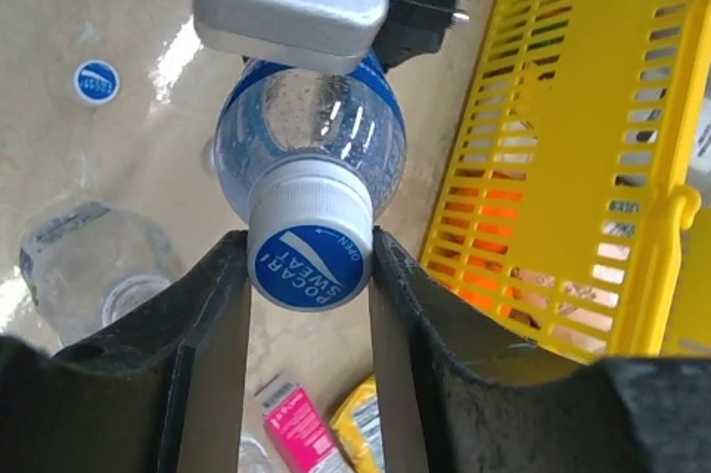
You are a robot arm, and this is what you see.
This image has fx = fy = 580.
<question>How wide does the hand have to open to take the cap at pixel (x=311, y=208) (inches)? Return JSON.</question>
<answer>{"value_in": 1.1}</answer>
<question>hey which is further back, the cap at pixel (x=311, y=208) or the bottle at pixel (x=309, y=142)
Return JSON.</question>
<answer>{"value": "bottle"}</answer>
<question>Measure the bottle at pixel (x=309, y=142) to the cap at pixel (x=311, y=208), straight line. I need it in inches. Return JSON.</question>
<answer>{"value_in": 1.2}</answer>
